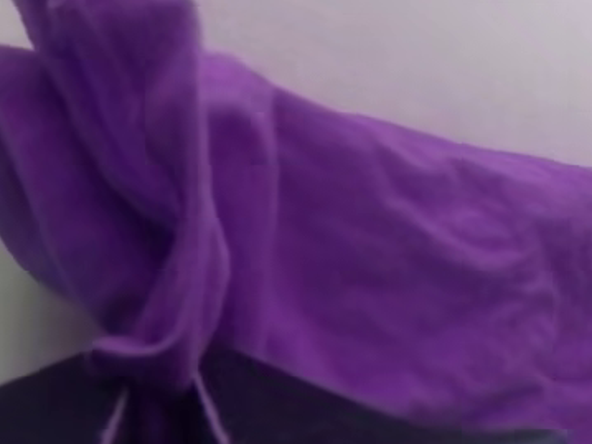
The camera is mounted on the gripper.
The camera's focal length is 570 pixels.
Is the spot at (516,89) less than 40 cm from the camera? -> Yes.
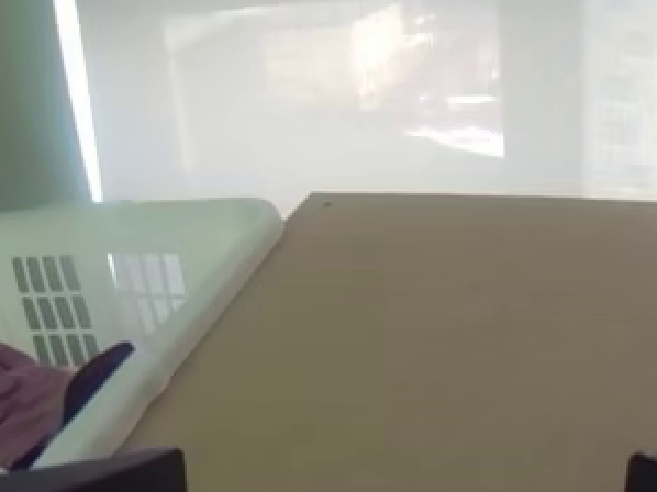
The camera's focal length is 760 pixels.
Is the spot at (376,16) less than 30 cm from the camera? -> No.
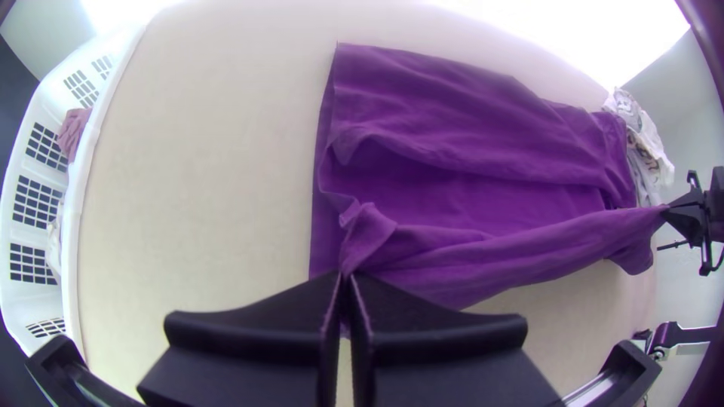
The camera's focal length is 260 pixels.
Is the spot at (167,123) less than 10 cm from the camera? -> No.
